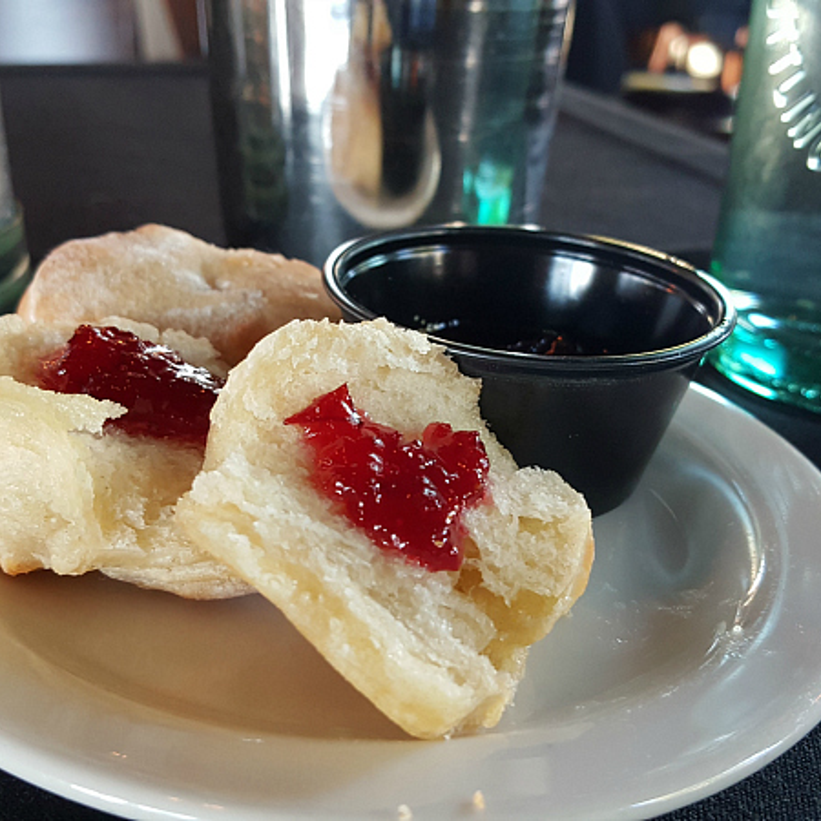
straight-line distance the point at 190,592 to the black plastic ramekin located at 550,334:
80 mm
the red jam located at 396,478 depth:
164 mm
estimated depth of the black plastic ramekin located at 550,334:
222 mm
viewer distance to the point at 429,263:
224 mm
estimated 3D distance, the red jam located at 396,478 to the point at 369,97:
123 mm
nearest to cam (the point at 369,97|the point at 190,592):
The point at 190,592
